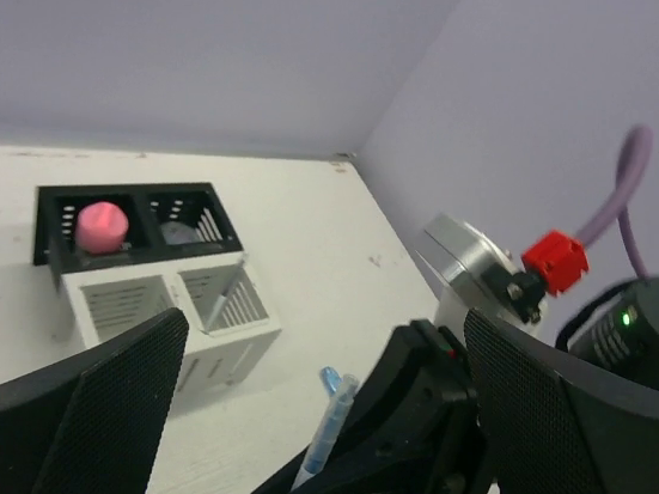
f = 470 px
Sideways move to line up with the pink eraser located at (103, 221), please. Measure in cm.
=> left 22.0cm
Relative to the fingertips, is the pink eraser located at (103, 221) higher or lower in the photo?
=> higher
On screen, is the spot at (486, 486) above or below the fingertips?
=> below
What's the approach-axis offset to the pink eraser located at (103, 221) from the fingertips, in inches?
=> 9.6in
